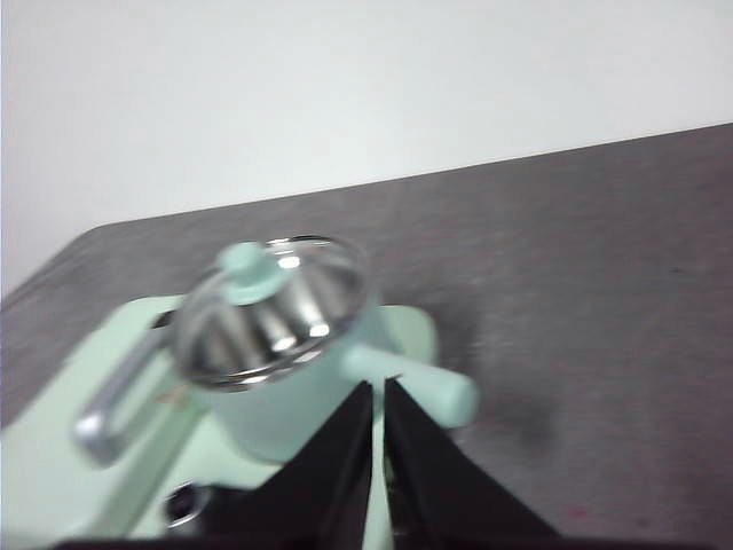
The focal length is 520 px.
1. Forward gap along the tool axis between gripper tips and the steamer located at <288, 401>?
about 0.171 m
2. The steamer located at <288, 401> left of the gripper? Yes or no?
yes
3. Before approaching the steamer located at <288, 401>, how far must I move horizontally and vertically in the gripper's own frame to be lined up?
left by 0.056 m; down by 0.121 m
